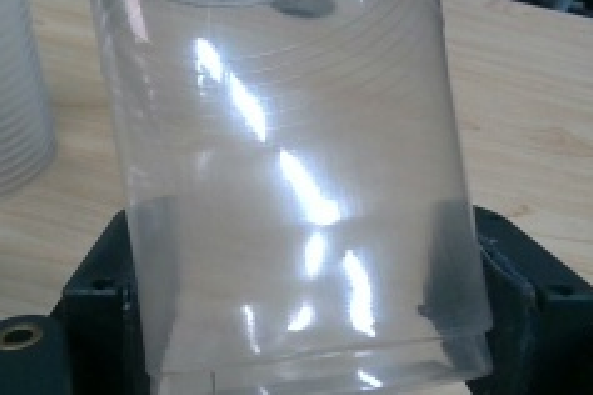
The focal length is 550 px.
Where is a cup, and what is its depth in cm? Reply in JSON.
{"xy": [314, 301], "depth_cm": 7.0}
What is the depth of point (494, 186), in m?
0.264
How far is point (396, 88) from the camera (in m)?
0.074
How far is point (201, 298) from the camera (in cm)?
7.1
